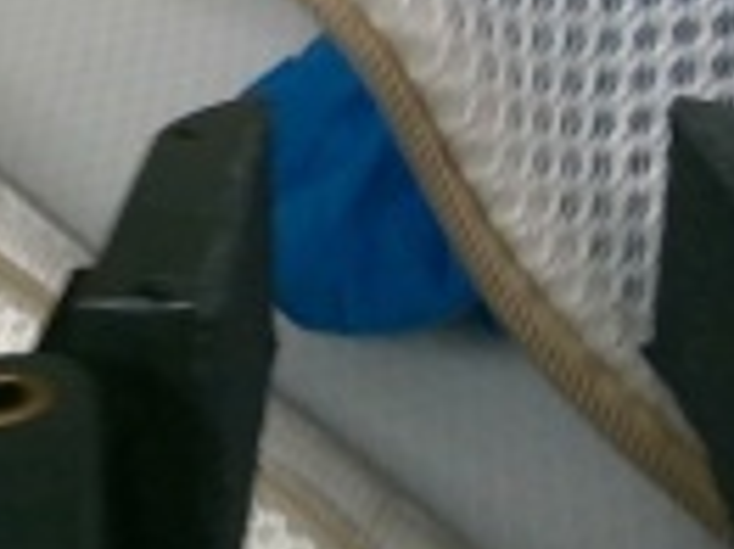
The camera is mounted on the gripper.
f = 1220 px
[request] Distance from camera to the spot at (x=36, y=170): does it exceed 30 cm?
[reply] No
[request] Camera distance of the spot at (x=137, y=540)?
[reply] 7.9 cm
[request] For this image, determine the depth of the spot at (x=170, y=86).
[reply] 19.1 cm
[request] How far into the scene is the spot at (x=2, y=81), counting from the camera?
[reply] 19.5 cm
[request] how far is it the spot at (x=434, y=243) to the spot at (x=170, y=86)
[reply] 6.5 cm
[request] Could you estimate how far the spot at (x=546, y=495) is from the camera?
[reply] 15.8 cm
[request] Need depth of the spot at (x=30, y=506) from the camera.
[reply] 6.3 cm
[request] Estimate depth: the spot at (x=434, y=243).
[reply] 14.6 cm
